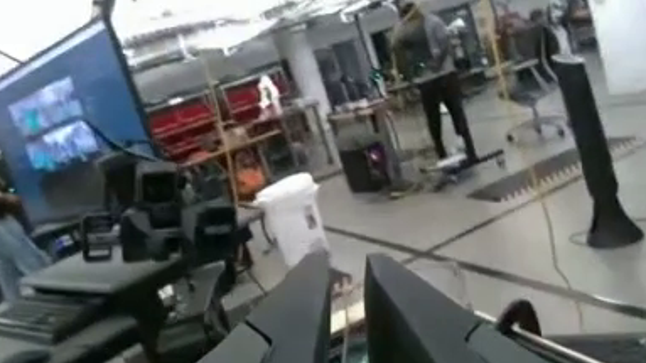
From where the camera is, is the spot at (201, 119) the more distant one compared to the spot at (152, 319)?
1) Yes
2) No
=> 1
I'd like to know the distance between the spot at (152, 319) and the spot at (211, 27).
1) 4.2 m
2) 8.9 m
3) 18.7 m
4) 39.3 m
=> 1
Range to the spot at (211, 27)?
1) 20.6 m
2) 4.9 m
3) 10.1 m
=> 2
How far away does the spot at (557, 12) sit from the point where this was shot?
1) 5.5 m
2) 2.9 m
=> 1
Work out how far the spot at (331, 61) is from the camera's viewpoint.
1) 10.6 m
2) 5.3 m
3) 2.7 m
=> 2
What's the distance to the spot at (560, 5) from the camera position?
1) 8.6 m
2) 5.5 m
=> 2
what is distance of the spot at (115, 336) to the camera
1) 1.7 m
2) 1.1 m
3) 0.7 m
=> 2
